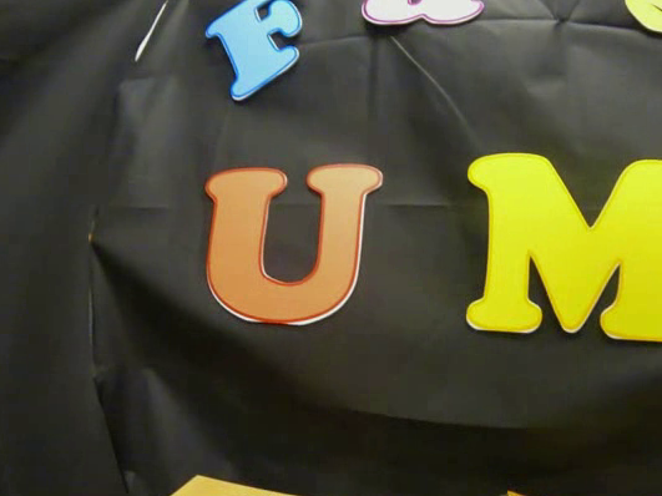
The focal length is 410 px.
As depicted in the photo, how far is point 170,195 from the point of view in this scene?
629mm

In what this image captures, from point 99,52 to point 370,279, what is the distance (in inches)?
27.04

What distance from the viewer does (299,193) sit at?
1.922ft

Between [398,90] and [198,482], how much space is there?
2.473 feet

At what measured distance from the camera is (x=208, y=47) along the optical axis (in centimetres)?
64.5

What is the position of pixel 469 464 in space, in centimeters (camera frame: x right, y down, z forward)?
(19.3, 34.2, 45.5)

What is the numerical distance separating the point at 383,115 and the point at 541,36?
11.38 inches

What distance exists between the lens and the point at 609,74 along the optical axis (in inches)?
16.28

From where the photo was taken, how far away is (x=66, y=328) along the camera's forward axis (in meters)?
0.58

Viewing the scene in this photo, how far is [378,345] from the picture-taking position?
0.51 meters

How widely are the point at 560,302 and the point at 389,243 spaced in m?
0.24

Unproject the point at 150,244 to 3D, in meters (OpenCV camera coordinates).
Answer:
(-0.305, -0.015, 0.622)

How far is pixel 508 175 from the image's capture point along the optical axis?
476 millimetres

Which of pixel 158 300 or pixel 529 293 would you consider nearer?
pixel 529 293

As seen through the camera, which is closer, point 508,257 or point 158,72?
point 508,257

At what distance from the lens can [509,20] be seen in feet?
1.56

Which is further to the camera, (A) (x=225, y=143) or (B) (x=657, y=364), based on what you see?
(A) (x=225, y=143)

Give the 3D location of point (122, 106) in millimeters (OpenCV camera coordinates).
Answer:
(-395, -319, 638)

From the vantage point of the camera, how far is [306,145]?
592mm

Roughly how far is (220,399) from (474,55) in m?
0.73

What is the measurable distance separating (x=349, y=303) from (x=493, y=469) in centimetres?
34.6
